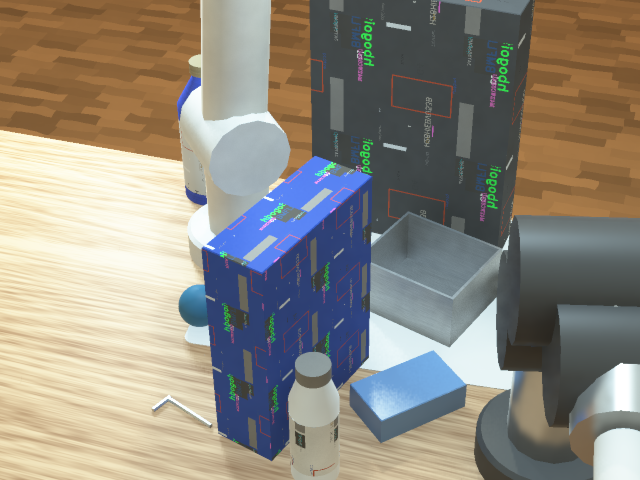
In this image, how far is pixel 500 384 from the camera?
1.120 meters

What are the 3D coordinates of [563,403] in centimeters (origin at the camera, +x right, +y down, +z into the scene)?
(16.7, 11.2, 80.7)

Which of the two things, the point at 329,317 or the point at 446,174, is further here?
the point at 446,174

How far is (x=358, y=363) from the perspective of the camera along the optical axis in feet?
3.719

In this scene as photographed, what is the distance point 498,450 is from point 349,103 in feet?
1.337

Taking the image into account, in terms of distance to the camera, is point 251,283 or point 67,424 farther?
point 67,424

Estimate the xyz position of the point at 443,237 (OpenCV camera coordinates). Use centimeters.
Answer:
(12.8, -0.3, 122.5)

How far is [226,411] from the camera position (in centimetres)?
104.5

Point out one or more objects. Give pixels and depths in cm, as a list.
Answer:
- bin (435, 268): 125.5 cm
- hex key (182, 408): 109.6 cm

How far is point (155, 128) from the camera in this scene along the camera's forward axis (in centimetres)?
297.4

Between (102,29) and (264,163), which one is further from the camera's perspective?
(102,29)

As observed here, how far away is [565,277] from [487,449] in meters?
0.244

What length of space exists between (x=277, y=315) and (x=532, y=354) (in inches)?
8.15

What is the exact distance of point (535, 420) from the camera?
97.4 cm

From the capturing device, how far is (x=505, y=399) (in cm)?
105.7

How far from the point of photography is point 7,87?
3149 mm

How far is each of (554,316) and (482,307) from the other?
0.371 meters

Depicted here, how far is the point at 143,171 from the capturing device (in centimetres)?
142.0
